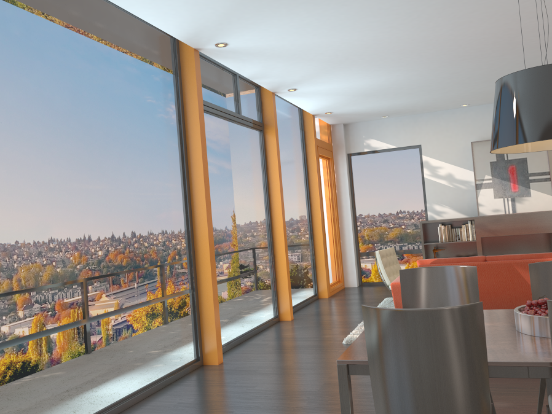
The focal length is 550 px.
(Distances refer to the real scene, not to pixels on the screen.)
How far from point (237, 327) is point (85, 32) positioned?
11.8ft

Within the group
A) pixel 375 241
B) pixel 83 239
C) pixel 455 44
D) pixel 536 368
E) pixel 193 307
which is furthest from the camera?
pixel 375 241

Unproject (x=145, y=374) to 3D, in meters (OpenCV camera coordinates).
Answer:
(-1.08, 1.40, 4.54)

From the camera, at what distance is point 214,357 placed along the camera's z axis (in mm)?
5355

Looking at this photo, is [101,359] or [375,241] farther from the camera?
[375,241]

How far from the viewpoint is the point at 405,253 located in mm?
10264

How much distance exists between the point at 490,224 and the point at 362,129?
9.77 feet

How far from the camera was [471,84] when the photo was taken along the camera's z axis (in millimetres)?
8045

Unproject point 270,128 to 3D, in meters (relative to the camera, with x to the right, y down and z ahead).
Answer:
(-0.08, -1.08, 7.52)

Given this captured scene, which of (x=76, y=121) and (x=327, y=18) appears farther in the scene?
(x=327, y=18)

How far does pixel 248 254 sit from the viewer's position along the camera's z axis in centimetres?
674

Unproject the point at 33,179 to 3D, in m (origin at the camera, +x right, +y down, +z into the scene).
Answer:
(-1.59, -0.18, 3.57)

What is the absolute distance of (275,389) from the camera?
14.5 ft

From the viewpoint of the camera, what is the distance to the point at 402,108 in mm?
9450

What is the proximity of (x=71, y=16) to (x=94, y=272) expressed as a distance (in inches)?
75.5

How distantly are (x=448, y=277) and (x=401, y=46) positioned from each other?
3.29 metres

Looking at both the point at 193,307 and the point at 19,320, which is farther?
the point at 193,307

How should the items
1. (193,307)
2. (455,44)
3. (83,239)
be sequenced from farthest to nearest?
(455,44), (193,307), (83,239)

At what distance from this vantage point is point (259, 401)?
4139mm

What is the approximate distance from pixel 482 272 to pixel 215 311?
2.61m

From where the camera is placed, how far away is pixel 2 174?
334 cm

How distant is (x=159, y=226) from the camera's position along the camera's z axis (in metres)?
4.93

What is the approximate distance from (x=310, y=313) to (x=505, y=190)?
13.7ft
